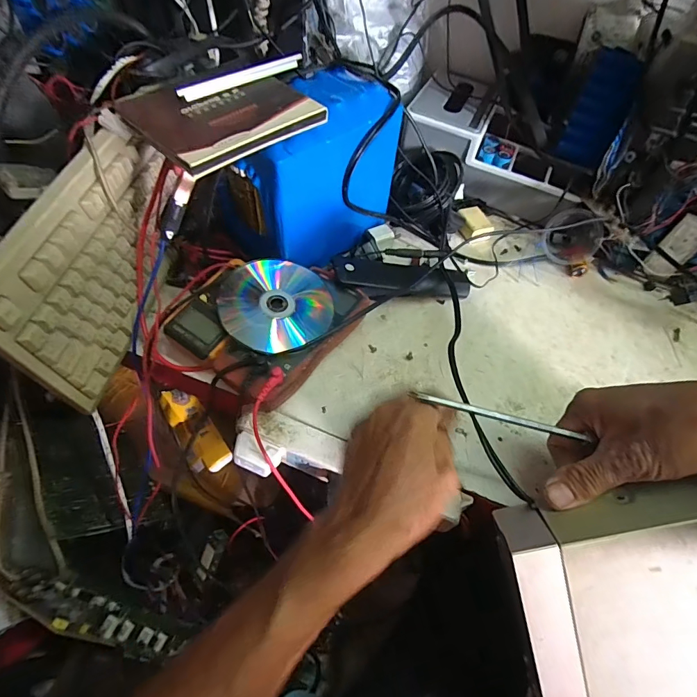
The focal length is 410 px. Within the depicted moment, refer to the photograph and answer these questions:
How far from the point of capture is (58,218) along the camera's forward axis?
32.9 centimetres

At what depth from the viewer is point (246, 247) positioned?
1.611ft

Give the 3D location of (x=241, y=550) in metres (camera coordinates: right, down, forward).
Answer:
(-0.163, 0.307, 0.625)

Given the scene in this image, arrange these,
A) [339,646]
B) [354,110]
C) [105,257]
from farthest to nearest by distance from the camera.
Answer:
[339,646] → [354,110] → [105,257]

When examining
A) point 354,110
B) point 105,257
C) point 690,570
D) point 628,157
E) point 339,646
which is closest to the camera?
point 690,570

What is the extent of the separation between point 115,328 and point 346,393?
232 mm

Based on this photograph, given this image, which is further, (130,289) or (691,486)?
(130,289)

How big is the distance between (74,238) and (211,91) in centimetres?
17.5

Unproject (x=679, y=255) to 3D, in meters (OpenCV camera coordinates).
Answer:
(0.406, -0.114, 0.505)

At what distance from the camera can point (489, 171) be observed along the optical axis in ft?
1.87

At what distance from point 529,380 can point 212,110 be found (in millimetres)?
409

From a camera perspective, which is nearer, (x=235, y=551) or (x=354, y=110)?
(x=354, y=110)

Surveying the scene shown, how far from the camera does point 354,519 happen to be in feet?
0.88

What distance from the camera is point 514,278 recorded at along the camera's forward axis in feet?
1.76

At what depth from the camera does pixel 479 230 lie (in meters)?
0.56

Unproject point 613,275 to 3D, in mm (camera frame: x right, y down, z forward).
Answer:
(359, -99, 558)

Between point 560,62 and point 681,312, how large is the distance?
375mm

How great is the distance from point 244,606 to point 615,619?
24.7 centimetres

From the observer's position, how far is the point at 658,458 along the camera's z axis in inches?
10.47

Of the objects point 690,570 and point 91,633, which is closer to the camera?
point 690,570

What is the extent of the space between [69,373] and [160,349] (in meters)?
0.09

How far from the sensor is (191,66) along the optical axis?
17.45 inches

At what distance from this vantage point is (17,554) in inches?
19.39
